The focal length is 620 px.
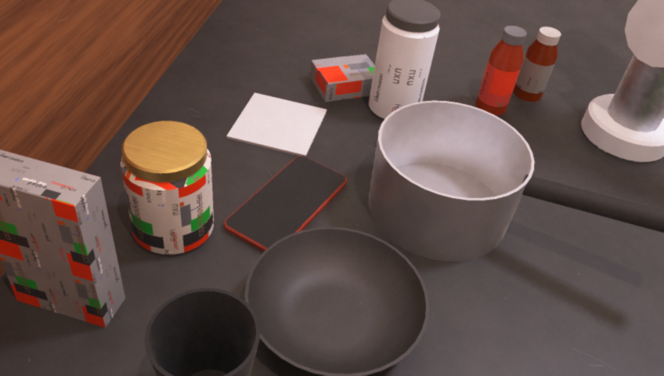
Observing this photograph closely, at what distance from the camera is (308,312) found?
60.0 centimetres

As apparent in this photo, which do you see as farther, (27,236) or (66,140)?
(66,140)

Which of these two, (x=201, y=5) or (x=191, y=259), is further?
(x=201, y=5)

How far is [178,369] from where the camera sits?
0.521 metres

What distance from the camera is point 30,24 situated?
56.2 cm

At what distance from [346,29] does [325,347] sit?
2.036 feet

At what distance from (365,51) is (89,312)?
606 mm

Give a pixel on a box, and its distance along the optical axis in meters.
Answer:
[58, 240], 0.498 meters

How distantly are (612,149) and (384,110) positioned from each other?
31.4cm

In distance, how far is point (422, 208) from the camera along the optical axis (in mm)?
630

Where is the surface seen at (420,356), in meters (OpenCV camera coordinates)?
(0.084, 0.159, 0.581)

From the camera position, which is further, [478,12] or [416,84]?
[478,12]

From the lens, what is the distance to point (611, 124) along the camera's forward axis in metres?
0.840

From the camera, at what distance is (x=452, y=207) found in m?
0.616

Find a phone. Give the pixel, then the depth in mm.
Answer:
(285, 203), 703 mm

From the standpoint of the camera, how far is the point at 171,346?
19.70 inches

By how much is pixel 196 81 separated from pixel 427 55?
1.075 ft

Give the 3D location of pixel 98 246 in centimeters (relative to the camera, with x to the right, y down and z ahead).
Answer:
(-19.5, 4.9, 51.6)

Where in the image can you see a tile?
[278,124]

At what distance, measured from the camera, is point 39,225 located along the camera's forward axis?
1.617ft

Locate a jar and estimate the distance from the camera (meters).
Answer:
[168,186], 0.575 meters
